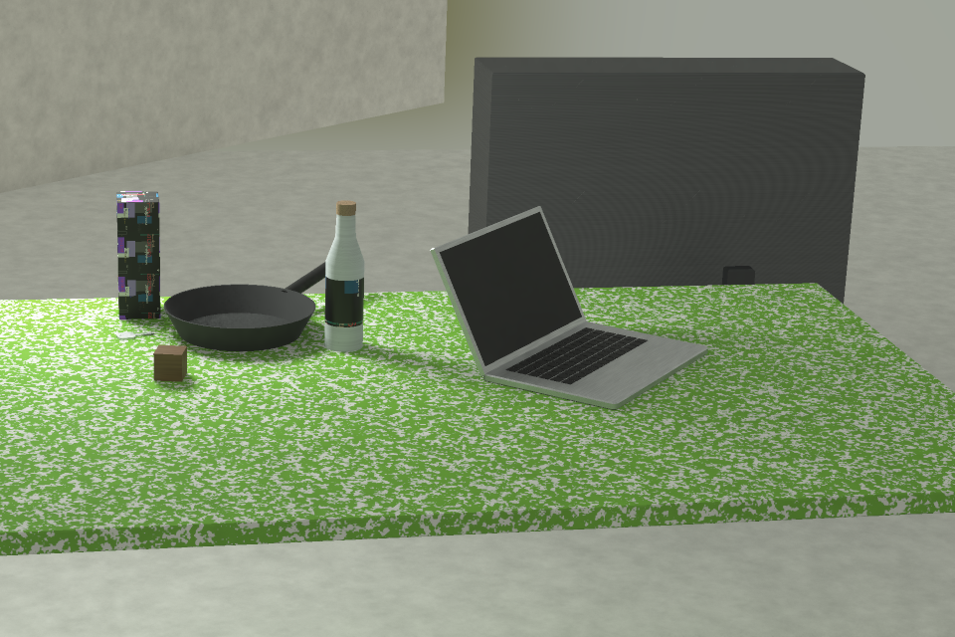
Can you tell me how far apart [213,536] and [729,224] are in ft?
7.877

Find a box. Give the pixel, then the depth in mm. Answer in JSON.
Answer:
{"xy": [138, 255], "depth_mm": 3217}

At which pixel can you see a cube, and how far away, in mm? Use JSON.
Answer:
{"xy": [170, 363], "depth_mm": 2958}

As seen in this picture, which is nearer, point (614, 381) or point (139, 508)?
point (139, 508)

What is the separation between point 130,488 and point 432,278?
3.634 metres

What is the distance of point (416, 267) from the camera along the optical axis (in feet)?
20.620

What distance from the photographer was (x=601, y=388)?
2.971 m

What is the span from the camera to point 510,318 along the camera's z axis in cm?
311.5

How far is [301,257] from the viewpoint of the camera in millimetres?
6345

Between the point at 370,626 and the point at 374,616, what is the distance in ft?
0.146

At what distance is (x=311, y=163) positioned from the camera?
759.4 cm

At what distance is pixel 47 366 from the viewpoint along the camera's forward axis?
9.871 ft

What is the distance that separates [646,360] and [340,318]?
47.6 centimetres

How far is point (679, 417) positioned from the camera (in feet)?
9.513

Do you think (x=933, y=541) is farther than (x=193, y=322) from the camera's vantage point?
Yes

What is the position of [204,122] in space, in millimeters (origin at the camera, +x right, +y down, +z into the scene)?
(-1044, -747, 7692)

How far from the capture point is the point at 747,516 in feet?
8.570

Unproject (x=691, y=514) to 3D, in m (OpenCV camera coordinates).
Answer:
(0.277, 0.252, 2.595)

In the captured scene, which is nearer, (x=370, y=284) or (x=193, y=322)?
(x=193, y=322)
